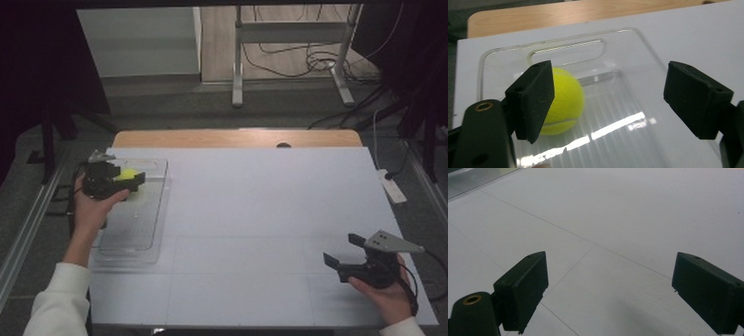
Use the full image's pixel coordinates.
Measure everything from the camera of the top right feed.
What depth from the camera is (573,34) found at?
0.275m

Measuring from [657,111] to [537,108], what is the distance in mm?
167

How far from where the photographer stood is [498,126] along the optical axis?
0.060m

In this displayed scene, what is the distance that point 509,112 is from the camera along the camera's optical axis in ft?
0.242

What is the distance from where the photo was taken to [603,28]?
29.0cm

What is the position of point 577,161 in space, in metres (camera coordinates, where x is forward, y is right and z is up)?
(0.166, -0.019, -0.080)

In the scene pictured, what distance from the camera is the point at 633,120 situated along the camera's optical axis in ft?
0.650

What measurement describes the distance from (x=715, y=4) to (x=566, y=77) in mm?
421

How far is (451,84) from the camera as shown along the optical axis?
0.886 meters

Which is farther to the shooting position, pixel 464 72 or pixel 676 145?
pixel 464 72

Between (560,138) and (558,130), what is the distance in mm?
25

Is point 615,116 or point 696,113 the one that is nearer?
point 696,113

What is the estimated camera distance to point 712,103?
0.073m

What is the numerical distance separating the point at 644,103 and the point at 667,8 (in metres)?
0.294

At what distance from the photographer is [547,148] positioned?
170 millimetres

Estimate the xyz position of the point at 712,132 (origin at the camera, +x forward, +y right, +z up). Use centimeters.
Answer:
(7.8, 5.7, -2.3)

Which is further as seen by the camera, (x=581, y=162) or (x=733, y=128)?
(x=581, y=162)
